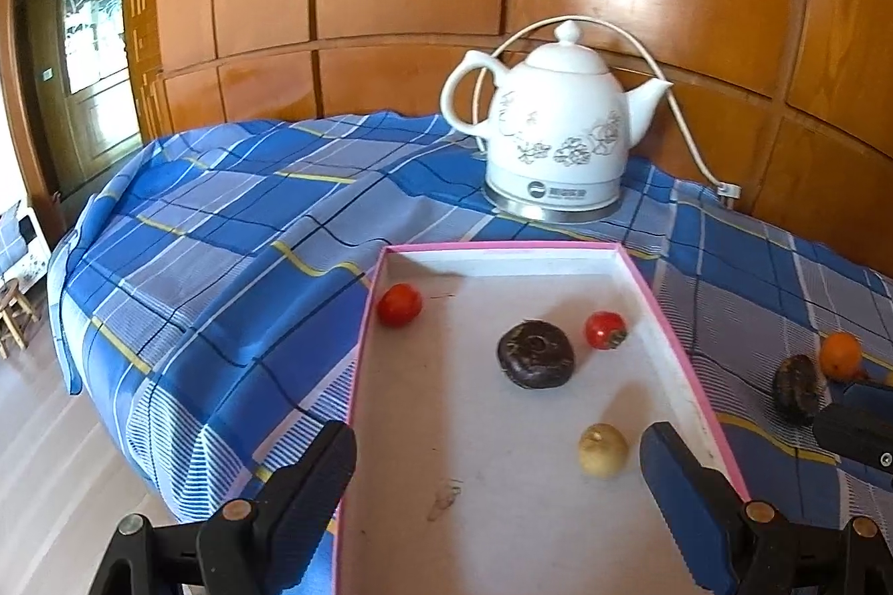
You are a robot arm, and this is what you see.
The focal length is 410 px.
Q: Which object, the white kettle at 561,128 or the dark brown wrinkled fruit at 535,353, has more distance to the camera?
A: white kettle
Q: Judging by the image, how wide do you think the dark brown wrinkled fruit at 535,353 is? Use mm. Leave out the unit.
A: 44
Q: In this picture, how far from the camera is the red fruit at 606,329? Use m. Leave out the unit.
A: 0.255
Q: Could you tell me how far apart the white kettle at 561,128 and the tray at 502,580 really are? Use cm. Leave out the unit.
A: 34.6
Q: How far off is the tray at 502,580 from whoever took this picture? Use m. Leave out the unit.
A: 0.157
